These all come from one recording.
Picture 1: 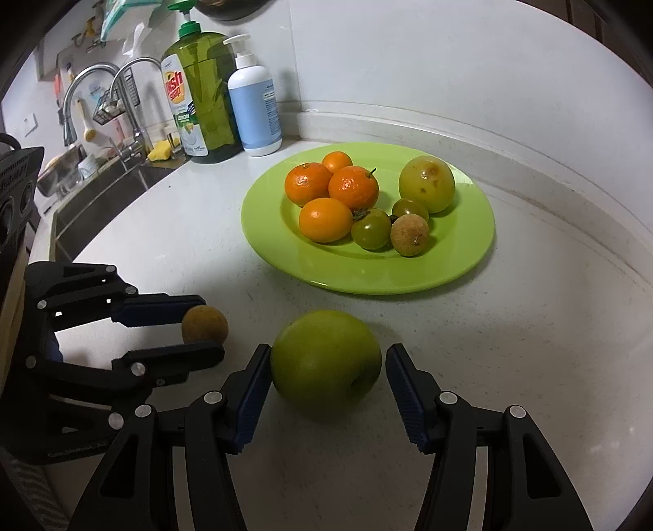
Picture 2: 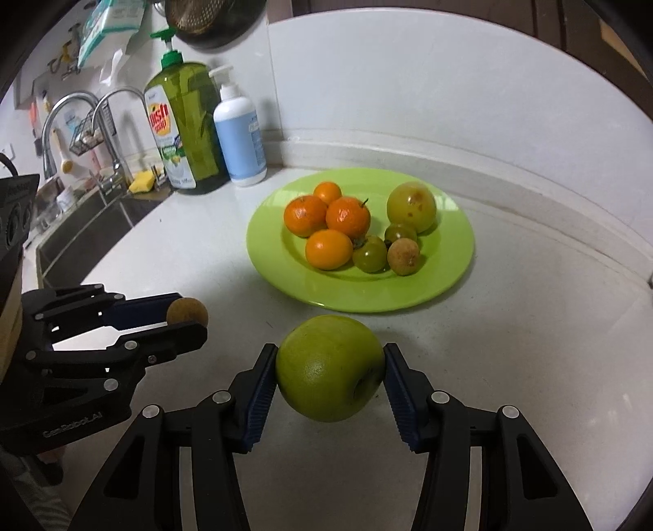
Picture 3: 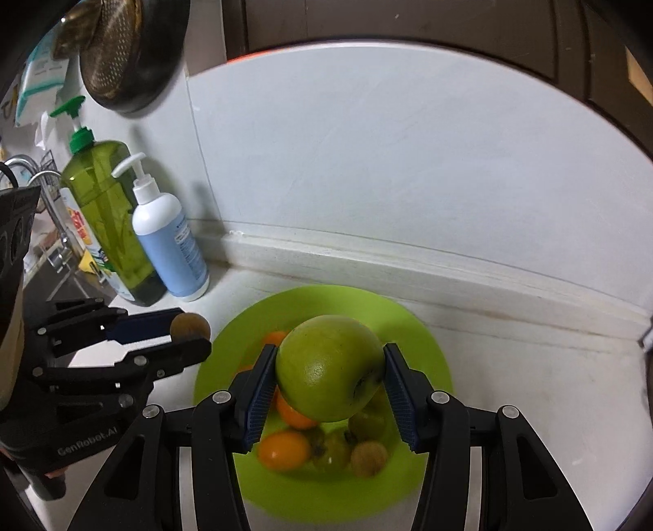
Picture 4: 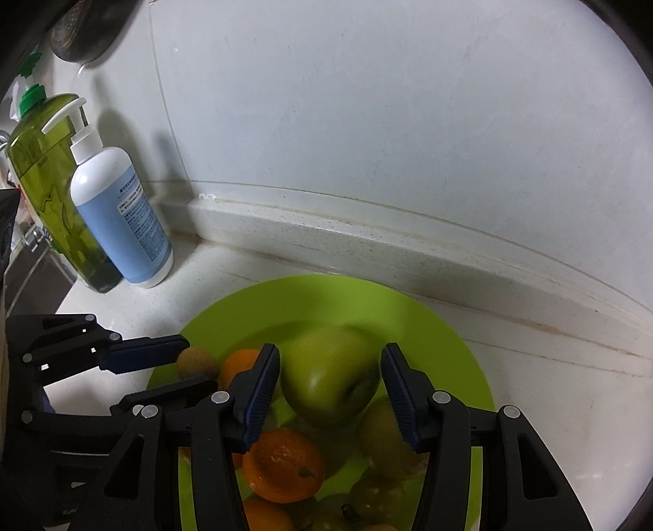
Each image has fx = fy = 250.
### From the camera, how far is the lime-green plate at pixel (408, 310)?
The lime-green plate at pixel (408, 310) sits about 0.159 m away.

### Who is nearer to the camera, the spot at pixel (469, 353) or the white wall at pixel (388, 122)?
Going with the white wall at pixel (388, 122).

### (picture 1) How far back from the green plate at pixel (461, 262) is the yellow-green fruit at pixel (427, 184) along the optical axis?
Estimated 0.022 m.

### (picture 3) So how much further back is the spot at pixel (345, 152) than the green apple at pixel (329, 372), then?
That's about 0.104 m.

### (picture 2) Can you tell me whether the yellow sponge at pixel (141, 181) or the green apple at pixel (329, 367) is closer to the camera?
It looks like the green apple is nearer.

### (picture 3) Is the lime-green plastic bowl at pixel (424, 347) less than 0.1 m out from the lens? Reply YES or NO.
NO

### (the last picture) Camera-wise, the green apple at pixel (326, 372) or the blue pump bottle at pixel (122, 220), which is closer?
The green apple, I think.

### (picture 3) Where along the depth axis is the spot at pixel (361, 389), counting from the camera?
That's 0.098 m.

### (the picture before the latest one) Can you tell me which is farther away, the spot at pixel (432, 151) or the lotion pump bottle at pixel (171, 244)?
It would be the lotion pump bottle at pixel (171, 244).

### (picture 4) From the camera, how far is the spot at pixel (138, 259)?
It's about 0.168 m away.

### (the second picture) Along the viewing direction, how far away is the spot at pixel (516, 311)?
About 0.171 m.

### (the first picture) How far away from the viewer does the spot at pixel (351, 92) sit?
The depth is 0.266 m.

